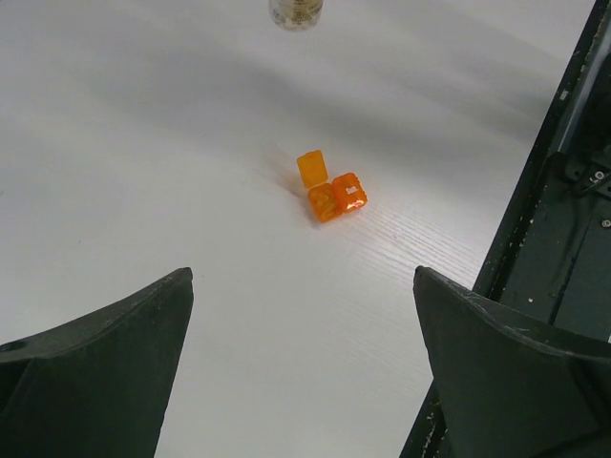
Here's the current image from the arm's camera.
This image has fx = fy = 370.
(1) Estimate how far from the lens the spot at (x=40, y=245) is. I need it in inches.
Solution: 16.3
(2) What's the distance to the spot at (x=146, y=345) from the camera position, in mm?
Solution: 110
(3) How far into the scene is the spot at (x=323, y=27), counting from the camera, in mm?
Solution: 486
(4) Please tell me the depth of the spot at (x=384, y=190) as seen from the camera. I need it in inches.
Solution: 17.0
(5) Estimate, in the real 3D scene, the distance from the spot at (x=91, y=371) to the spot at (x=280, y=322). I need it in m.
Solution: 0.321
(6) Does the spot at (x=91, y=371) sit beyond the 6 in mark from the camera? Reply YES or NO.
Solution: NO
